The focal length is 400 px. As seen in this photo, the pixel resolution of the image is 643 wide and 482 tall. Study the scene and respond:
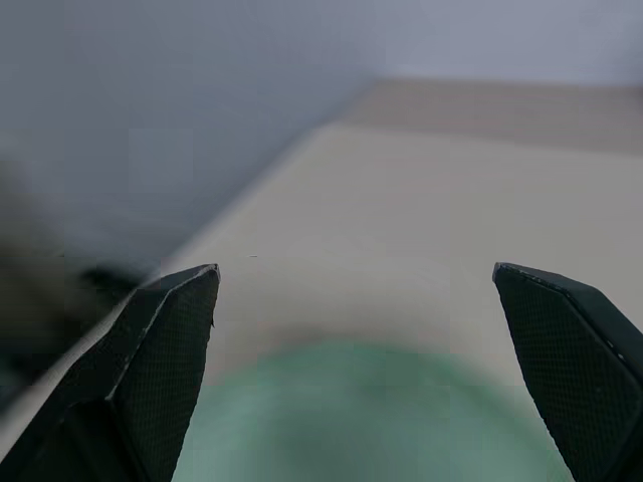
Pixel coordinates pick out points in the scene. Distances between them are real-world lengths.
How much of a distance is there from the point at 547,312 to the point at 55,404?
0.285 feet

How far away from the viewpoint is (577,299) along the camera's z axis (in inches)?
2.85

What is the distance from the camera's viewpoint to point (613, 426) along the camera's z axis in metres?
0.06

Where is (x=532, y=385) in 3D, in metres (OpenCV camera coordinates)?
(0.046, 0.031, 0.085)

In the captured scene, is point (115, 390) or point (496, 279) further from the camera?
point (496, 279)

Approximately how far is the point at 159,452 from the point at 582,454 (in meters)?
0.07

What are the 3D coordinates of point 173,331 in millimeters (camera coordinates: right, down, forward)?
(-28, 17, 74)

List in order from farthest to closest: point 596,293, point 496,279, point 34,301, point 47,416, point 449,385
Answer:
point 34,301, point 449,385, point 496,279, point 596,293, point 47,416

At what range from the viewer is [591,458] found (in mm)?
67

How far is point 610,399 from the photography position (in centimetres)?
6.2

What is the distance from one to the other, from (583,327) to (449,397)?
0.12 m

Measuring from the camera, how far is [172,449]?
7.2 cm

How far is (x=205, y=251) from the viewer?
298mm

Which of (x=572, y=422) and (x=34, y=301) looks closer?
(x=572, y=422)

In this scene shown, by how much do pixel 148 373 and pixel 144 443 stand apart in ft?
0.04

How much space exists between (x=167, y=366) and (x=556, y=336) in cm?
7.3

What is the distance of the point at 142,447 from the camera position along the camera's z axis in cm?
6.2

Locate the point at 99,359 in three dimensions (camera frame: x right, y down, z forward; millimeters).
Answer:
(-34, 18, 61)

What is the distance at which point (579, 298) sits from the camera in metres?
0.07

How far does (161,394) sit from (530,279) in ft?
0.26

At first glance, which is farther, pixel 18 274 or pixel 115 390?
pixel 18 274

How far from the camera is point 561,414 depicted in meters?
0.07

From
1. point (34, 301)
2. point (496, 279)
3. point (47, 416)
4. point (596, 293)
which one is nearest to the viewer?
point (47, 416)
